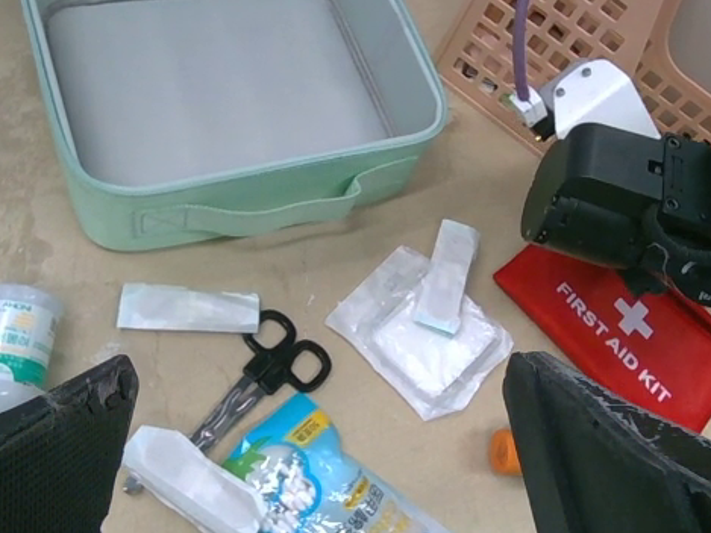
Camera distance of the spot at (463, 34)?
Answer:
52.1 centimeters
is the spot at (564, 164) nearer to camera compared to the spot at (428, 353)
Yes or no?
Answer:
Yes
Tell me the distance from the viewpoint to the spot at (478, 355).
Answer:
45.5 centimeters
What distance separates the spot at (325, 342) from the camera?
Answer:
44.7 centimeters
Tell me the distance between the spot at (564, 164) and the spot at (463, 34).
Answer:
24.9 centimeters
